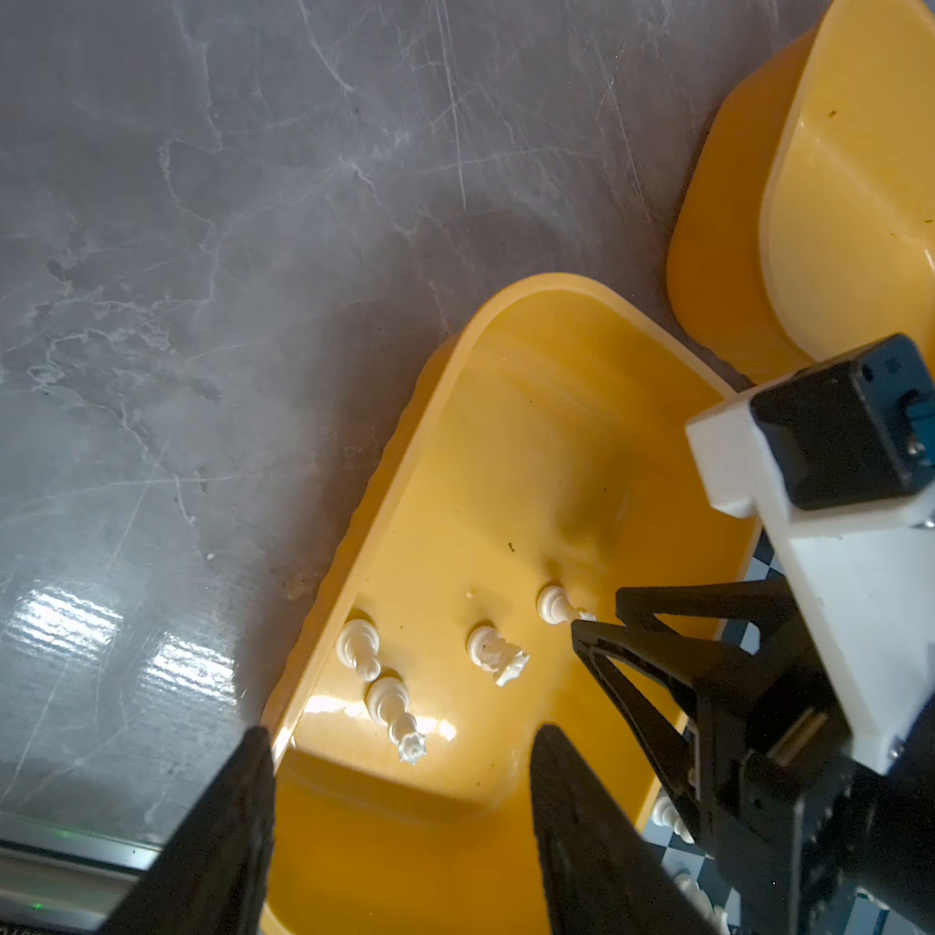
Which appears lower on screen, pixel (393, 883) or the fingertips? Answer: pixel (393, 883)
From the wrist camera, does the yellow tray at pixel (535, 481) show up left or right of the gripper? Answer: right
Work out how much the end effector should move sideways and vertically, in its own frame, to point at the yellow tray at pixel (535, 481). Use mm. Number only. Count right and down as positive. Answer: (67, 39)
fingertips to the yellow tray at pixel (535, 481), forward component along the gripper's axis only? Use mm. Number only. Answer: 165
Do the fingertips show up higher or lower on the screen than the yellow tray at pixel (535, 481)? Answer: lower
